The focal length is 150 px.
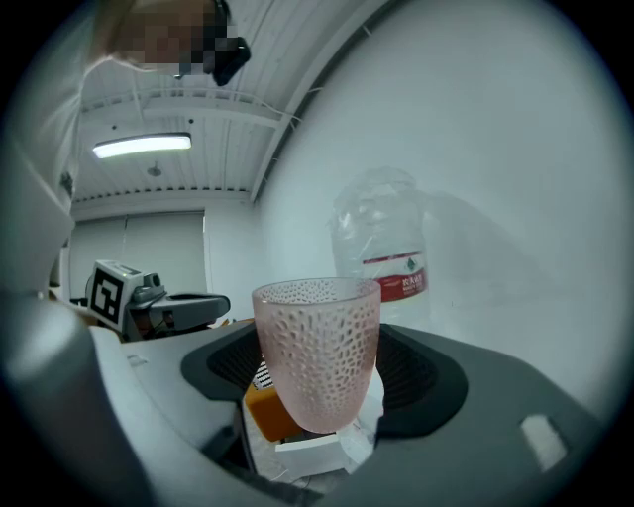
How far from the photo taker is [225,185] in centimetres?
247.7

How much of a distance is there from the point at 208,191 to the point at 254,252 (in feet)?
5.023

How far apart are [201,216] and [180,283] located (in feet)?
4.502

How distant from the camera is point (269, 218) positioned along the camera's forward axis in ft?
7.375

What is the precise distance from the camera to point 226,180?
234.0 cm

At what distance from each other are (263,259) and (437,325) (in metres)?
2.806

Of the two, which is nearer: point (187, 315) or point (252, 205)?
point (187, 315)

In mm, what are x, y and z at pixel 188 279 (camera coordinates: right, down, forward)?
(-2430, 523, 2246)

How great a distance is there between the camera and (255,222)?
287.5 cm

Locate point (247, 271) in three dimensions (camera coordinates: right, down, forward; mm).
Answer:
(-1346, 376, 2621)

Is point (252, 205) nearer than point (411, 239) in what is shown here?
No

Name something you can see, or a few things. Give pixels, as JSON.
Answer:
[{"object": "pink cup", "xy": [319, 349]}]

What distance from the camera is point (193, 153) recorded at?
1515mm

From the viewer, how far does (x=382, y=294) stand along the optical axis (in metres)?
0.313

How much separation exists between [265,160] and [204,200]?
1.656 metres

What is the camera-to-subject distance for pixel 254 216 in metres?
2.887

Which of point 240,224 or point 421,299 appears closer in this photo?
point 421,299

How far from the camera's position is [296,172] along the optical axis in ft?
4.704
